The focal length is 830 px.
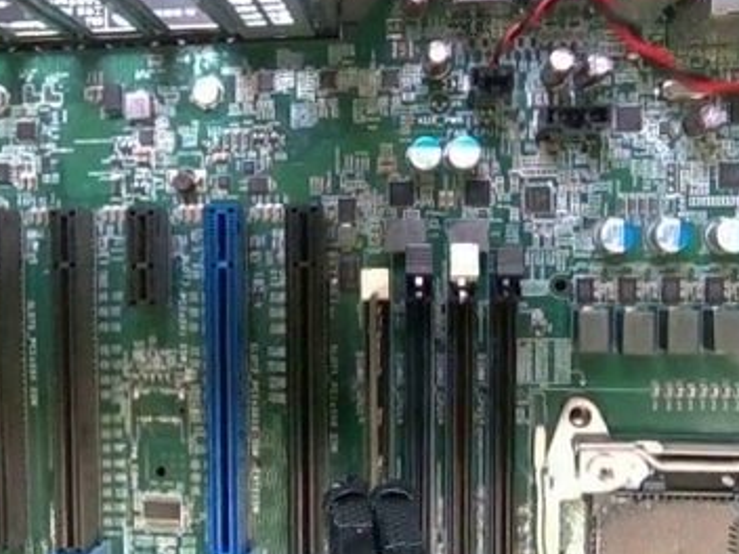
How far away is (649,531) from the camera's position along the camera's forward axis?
0.207 metres

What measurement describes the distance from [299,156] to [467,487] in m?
0.093

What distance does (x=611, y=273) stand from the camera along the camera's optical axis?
0.681 ft

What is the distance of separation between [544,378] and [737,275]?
0.171 feet

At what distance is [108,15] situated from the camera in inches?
7.44

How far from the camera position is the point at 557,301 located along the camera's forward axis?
0.683 feet

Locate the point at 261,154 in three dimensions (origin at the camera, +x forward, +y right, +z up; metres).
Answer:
(0.211, -0.028, 0.031)

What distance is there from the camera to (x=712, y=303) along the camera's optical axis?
0.676ft

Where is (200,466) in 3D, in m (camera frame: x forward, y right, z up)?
(0.214, -0.044, -0.050)

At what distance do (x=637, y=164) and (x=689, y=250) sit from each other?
24 mm

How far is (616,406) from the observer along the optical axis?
8.20 inches

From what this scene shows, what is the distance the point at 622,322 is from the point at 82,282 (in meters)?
0.135

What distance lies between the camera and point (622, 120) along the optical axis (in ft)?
0.677

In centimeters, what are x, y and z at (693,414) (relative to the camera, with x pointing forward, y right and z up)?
(20.7, 7.9, -3.4)

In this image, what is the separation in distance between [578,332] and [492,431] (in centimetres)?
3.2

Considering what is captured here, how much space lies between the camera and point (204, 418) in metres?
0.213

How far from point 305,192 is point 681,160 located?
9.2 cm

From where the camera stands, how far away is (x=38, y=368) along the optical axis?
0.214 meters
